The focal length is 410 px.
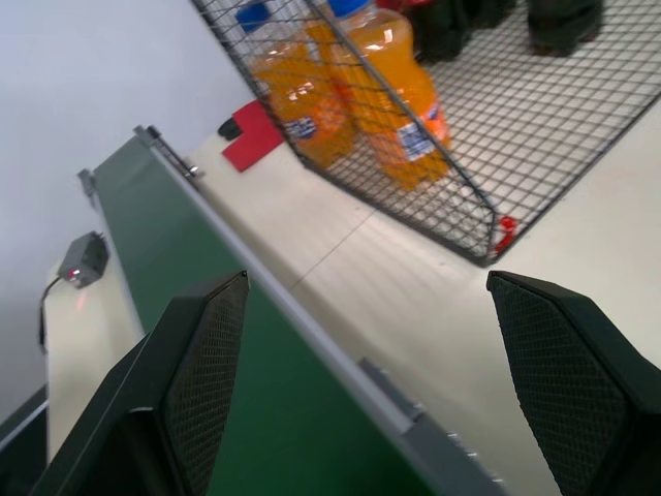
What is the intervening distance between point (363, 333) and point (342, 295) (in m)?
0.04

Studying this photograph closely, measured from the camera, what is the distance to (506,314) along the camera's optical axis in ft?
0.32

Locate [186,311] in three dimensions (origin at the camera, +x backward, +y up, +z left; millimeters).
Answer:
(-75, -11, 27)

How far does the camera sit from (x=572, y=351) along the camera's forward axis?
0.07m

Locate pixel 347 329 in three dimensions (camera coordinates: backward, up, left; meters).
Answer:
(-0.287, -0.055, -0.012)

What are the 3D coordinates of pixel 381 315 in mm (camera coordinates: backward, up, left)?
(-281, -45, -35)

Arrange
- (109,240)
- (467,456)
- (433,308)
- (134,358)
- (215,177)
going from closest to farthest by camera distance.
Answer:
(134,358)
(467,456)
(433,308)
(109,240)
(215,177)

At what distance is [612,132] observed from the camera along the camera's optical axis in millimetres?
288

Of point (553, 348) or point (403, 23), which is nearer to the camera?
point (553, 348)

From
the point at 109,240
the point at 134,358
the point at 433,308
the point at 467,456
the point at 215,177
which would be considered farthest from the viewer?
the point at 215,177

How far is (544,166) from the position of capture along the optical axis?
0.30m

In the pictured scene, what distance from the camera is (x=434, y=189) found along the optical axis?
0.34 meters

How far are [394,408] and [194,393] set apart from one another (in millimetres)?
110

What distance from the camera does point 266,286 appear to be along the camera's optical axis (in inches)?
9.40

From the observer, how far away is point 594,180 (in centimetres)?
27.1

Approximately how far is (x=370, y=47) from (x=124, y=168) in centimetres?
37.3

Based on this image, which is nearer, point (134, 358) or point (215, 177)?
point (134, 358)

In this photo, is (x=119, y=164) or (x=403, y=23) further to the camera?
(x=119, y=164)

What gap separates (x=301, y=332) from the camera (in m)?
0.20

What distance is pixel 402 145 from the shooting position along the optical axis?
301mm

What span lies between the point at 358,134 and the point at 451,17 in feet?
0.51

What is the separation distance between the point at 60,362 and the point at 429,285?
412 mm

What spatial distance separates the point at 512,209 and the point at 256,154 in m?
0.32
